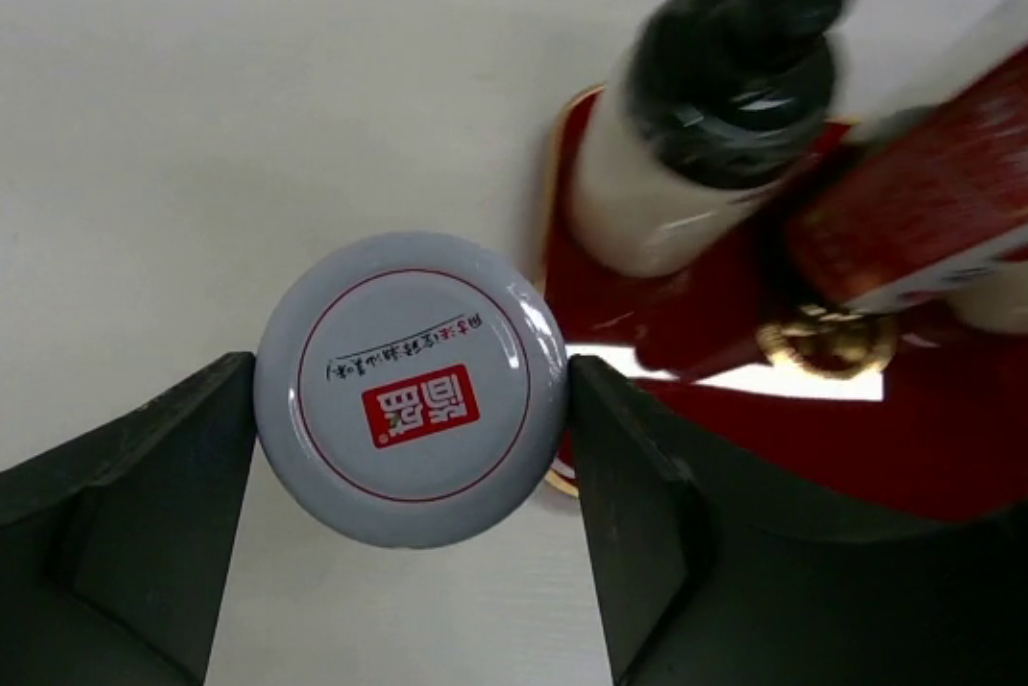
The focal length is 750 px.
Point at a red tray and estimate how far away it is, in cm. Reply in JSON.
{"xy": [955, 437], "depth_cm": 28.9}
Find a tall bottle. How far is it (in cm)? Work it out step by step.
Pixel: (711, 106)
Edge pixels: (636, 38), (784, 173)
Apparent size = √((784 - 636)² + (173 - 38)²) = 200 px
True size ≈ 5.7 cm
Distance = focal length · true size / apparent size = 750 · 5.7 / 200 = 21.4 cm
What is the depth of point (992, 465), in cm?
28.7
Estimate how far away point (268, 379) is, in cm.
14.4
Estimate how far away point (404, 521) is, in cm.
13.8
